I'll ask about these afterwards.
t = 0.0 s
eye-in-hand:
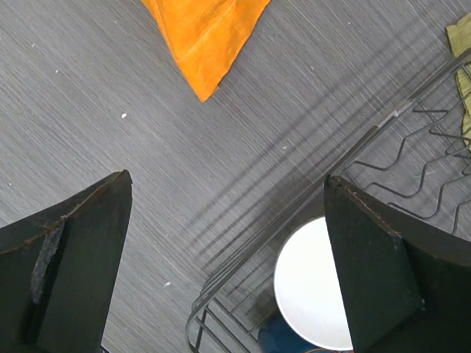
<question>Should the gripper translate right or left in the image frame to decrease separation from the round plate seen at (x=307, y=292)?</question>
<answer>Right</answer>
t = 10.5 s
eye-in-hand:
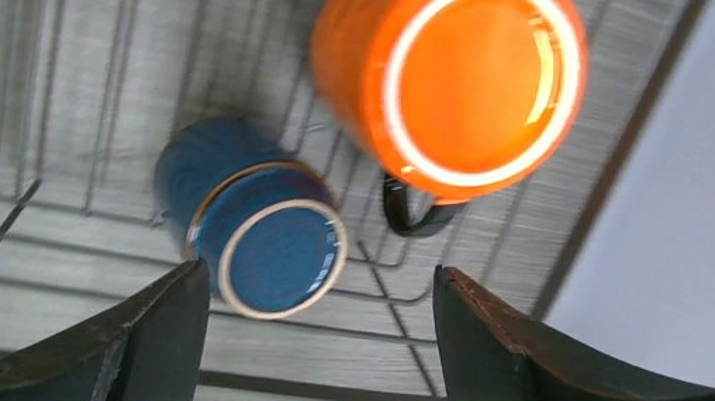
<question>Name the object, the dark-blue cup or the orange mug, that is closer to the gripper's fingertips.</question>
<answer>The dark-blue cup</answer>
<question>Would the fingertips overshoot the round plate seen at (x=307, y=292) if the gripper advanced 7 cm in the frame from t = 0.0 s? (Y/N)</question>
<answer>Y</answer>
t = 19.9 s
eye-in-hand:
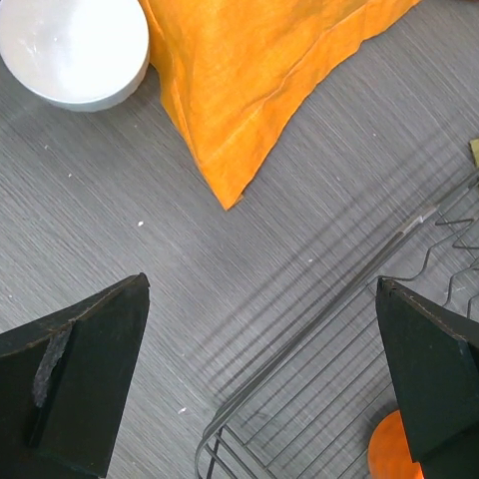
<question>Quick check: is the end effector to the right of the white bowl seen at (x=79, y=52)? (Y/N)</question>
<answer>Y</answer>
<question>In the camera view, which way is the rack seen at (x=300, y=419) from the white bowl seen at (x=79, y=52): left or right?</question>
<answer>Right</answer>
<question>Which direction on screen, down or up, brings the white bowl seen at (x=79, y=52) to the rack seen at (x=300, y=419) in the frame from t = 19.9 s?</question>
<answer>Down</answer>
